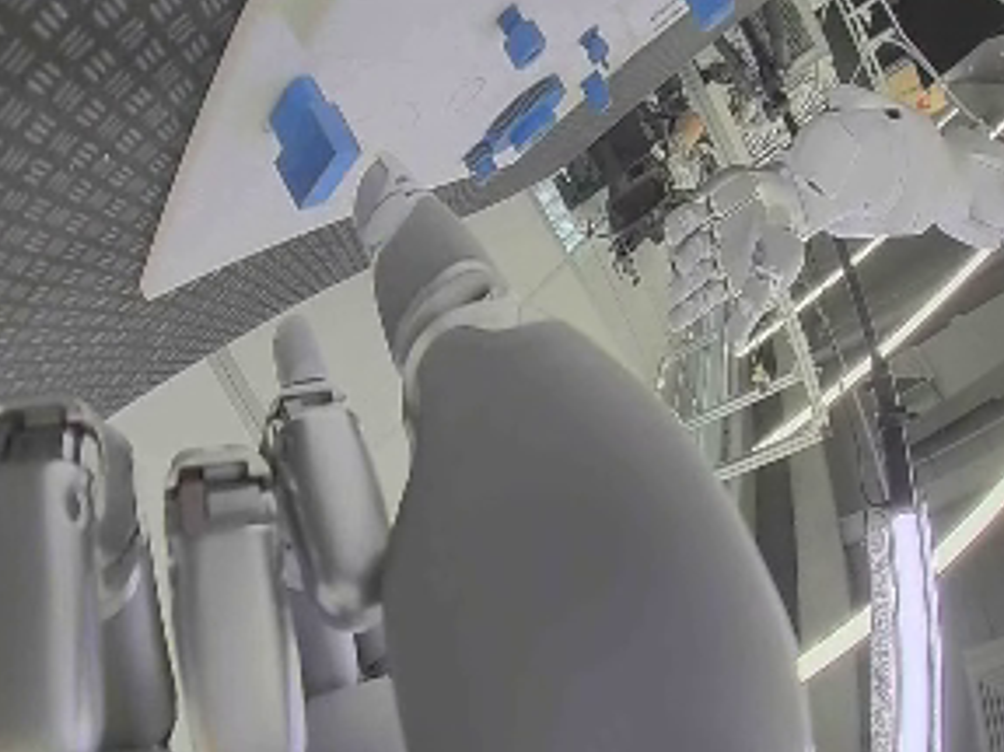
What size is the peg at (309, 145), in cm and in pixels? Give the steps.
Actual size ≈ 2.7 cm
Opposite edges: (280, 96), (334, 186)
Apparent size = √((334 − 280)² + (186 − 96)²) = 105 px
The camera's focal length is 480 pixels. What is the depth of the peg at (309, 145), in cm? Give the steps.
Depth = focal length × actual size ÷ apparent size = 480 × 2.7 ÷ 105 = 12.3 cm
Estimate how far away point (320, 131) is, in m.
0.12
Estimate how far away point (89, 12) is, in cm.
6.5
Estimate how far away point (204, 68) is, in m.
0.10
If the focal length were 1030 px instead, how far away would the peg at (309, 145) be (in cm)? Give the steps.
Depth = focal length × actual size ÷ apparent size = 1030 × 2.7 ÷ 105 = 26.5 cm
